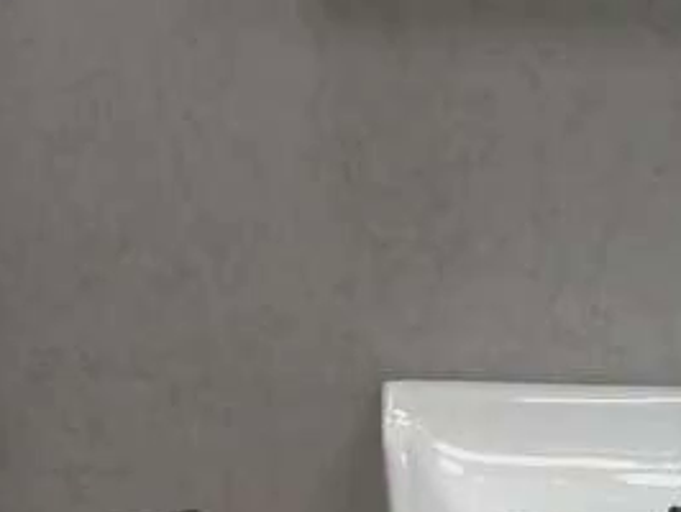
Operator: What is the true 3D distance from the surface at [26, 431] to the surface at [218, 259]?
Robot: 183 millimetres
Operator: How far off is the surface at [218, 259] from whoever took this picture?
Robot: 676 millimetres
Operator: What is the depth value of the surface at [26, 431]?
Robot: 702 millimetres
